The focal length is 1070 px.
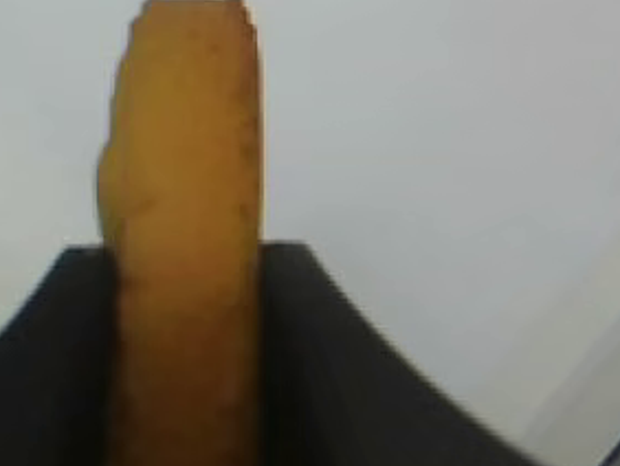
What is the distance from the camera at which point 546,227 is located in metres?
0.34

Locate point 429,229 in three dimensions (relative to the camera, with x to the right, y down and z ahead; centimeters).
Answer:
(3.6, -0.1, 34.0)

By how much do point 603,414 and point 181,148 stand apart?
0.26 m

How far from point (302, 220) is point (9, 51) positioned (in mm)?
106

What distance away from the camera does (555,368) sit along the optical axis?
1.127 ft

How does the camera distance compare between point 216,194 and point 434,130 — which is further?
point 434,130

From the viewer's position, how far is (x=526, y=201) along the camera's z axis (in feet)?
1.13

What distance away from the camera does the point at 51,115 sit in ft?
1.07

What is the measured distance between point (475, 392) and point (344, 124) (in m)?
0.09

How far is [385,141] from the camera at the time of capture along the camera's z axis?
13.35 inches

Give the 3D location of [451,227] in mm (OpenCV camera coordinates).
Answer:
(43, -2, 341)

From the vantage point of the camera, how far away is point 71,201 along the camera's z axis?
12.92 inches

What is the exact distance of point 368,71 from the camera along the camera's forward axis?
13.33 inches

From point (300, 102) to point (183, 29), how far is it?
8.24 inches

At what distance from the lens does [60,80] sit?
1.075ft

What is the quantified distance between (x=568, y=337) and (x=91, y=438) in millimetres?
264

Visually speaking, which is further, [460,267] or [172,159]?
[460,267]

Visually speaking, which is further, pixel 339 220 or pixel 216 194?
pixel 339 220

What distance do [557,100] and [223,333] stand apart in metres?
0.25

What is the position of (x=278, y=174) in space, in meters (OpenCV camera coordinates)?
(-0.010, -0.018, 0.336)

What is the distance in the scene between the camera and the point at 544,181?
34.4 centimetres
